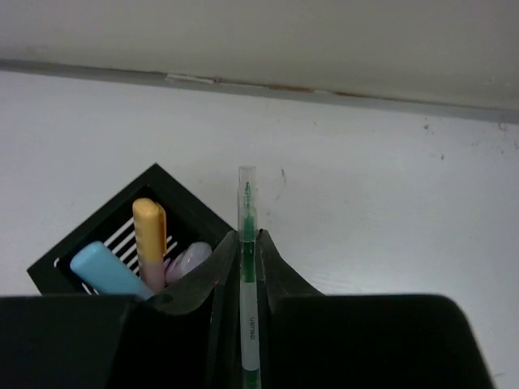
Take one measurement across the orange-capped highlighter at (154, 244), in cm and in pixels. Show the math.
True size: about 2.0 cm
Edges: (136, 246), (165, 243)
Apparent size = sqrt((165 - 136)^2 + (246 - 243)^2) = 29 px
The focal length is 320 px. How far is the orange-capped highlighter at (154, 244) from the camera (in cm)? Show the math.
Depth = focal length * true size / apparent size = 320 * 2.0 / 29 = 22.1 cm
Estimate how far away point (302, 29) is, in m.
0.38
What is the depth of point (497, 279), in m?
0.28
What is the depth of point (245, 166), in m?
0.38
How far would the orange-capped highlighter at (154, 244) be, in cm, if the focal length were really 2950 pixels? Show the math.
Depth = focal length * true size / apparent size = 2950 * 2.0 / 29 = 203.4 cm
